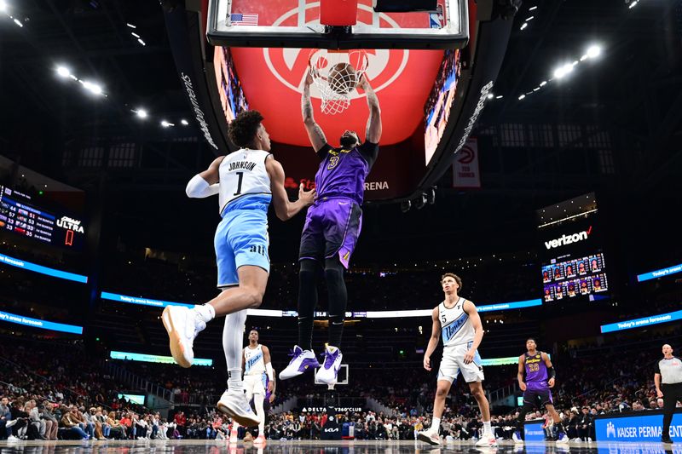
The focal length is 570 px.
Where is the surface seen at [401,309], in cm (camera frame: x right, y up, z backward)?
(402, -553, -3791)

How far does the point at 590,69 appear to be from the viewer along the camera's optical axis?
21.7 metres

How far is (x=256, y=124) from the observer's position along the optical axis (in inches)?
193

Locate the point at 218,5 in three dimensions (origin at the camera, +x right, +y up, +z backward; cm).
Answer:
(-102, 186, -475)

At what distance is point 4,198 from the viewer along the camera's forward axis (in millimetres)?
24391

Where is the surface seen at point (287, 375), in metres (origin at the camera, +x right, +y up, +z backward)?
(-0.46, -1.27, -4.85)

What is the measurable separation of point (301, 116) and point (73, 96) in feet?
64.7

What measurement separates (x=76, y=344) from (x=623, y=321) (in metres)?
27.9

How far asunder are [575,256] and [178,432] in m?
19.7

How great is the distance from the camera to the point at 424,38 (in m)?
4.66

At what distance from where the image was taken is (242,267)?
422 centimetres

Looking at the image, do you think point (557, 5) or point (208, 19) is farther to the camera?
point (557, 5)

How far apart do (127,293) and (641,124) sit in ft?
92.5

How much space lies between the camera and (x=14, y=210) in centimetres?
2489

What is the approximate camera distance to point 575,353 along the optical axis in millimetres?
31453

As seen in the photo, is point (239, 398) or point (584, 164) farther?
point (584, 164)

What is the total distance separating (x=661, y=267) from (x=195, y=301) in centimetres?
2604

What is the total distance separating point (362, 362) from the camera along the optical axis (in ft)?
121

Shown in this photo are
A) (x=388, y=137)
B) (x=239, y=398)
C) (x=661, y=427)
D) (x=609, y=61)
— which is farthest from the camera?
(x=609, y=61)

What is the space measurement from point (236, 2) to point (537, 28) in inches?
622

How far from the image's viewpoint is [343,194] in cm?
538

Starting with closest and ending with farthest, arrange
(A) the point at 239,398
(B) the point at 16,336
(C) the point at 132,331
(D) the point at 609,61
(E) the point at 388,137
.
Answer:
(A) the point at 239,398 → (E) the point at 388,137 → (D) the point at 609,61 → (B) the point at 16,336 → (C) the point at 132,331

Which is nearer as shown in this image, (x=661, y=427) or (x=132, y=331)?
(x=661, y=427)
